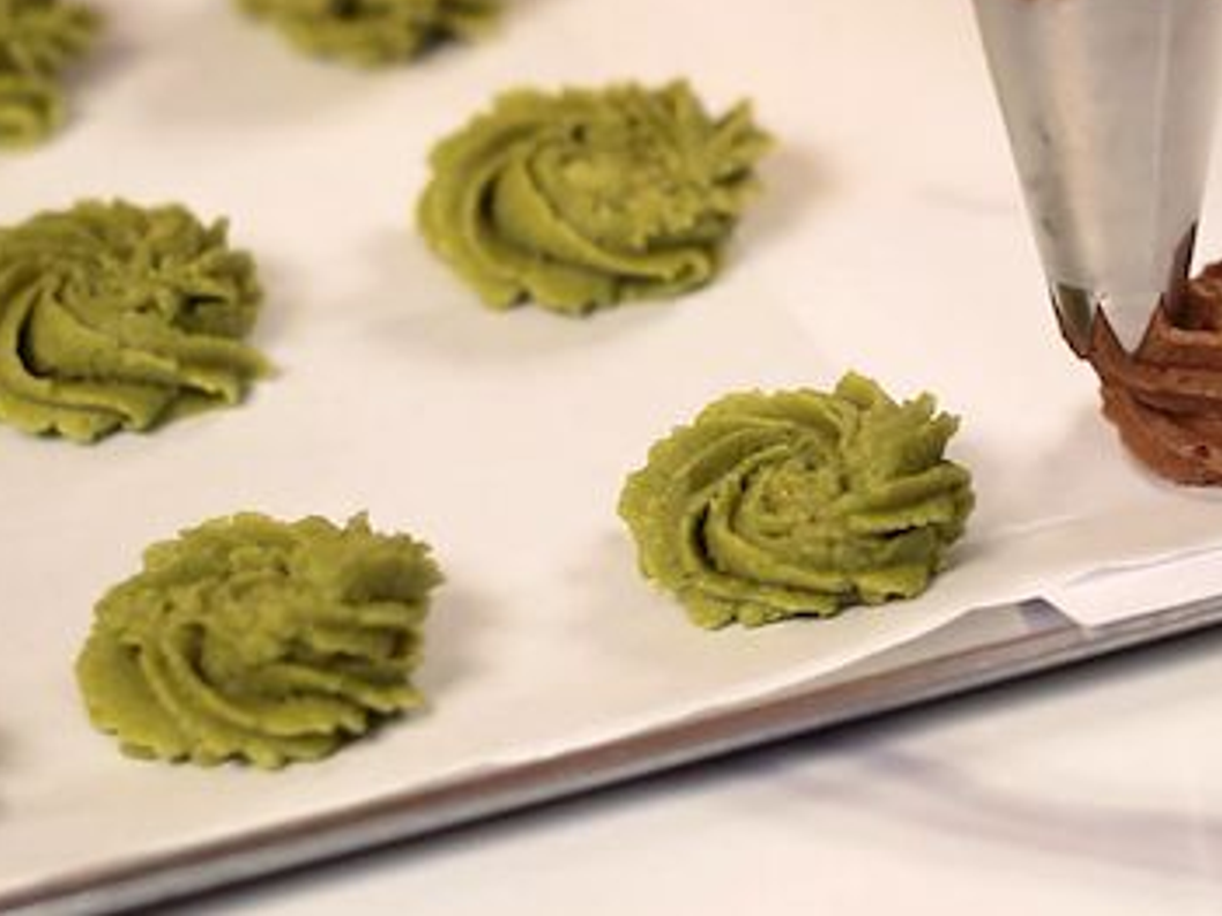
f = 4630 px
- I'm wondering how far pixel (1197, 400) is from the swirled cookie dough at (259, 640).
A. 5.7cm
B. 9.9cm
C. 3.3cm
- B.
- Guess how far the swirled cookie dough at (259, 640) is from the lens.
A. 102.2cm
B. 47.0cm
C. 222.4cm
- B.
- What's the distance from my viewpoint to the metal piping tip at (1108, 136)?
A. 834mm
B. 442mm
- B.
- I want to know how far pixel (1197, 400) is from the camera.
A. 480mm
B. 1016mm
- A.
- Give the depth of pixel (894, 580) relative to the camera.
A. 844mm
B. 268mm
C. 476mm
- C.
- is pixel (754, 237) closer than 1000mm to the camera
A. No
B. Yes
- B.
